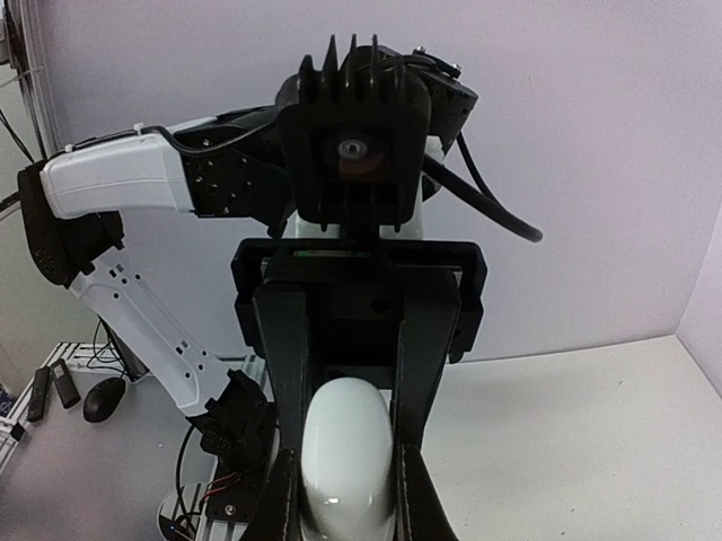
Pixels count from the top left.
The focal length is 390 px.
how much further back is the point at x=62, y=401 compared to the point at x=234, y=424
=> ~6.3 in
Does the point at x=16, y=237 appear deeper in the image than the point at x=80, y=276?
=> yes
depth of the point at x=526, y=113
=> ~16.4 in
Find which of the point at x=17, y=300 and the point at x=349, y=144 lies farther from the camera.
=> the point at x=17, y=300
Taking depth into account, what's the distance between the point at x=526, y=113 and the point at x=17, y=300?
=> ~60.4 in
